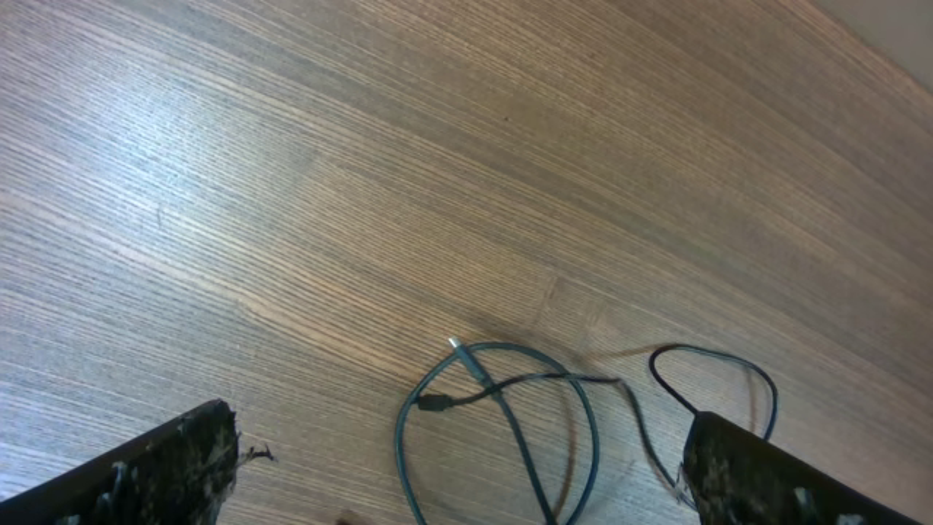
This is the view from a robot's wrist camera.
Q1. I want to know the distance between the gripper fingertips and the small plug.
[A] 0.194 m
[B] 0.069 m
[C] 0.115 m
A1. [A]

